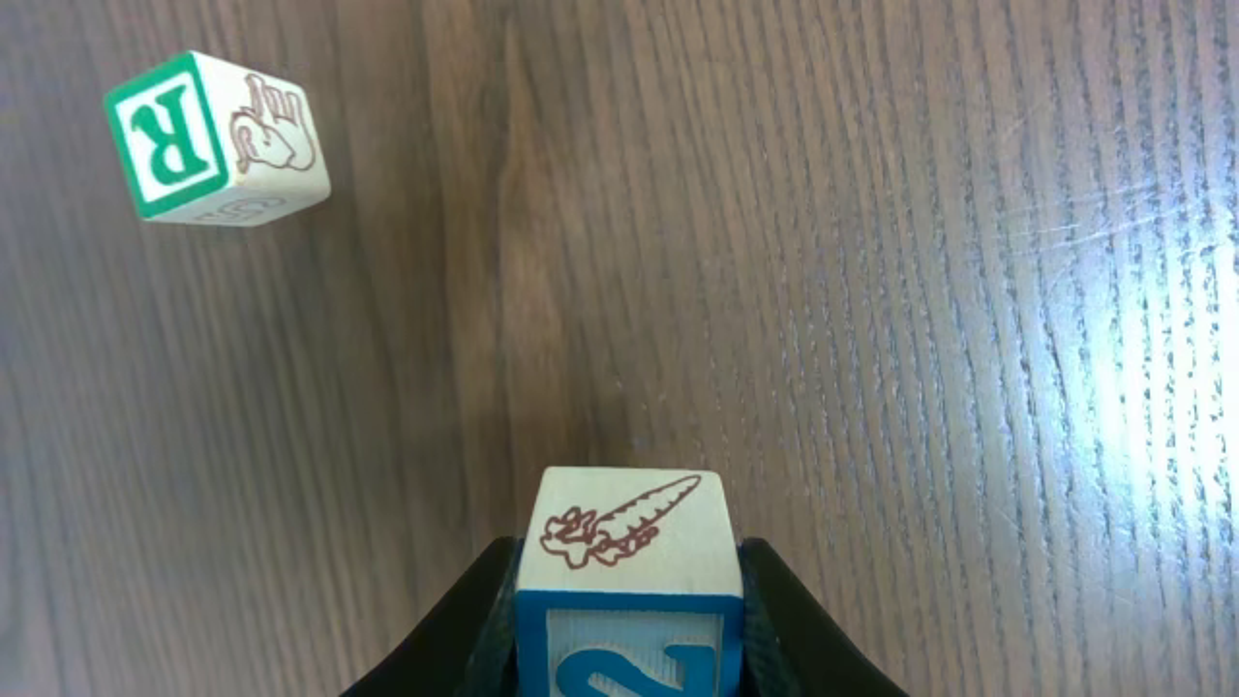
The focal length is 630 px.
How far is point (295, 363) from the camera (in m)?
0.17
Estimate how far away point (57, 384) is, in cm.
20.3
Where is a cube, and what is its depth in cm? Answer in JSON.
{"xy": [630, 591], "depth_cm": 7.7}
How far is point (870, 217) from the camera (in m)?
0.13
